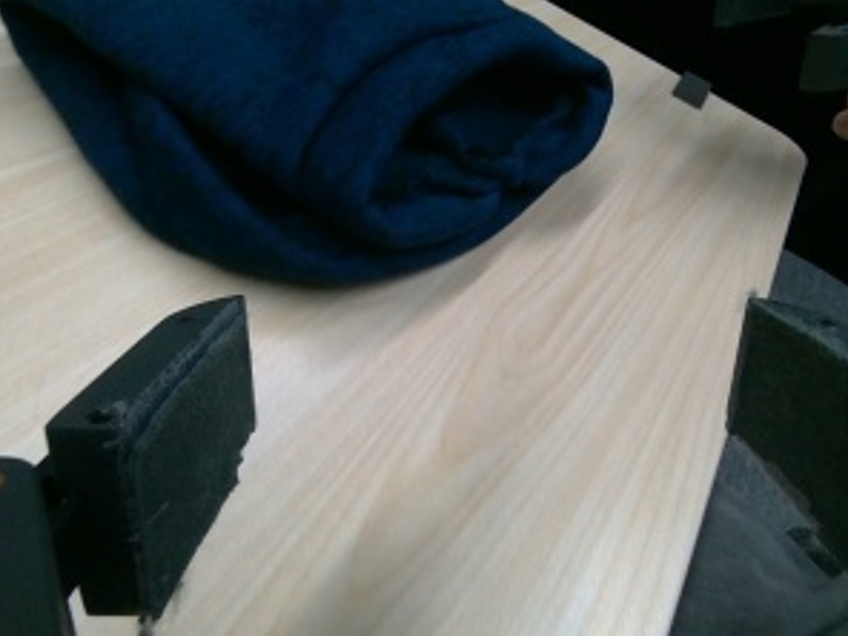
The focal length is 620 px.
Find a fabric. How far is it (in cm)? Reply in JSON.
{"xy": [325, 113], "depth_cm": 18.8}
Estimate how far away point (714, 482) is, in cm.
21.6
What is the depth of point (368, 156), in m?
0.182
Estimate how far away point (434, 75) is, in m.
0.202
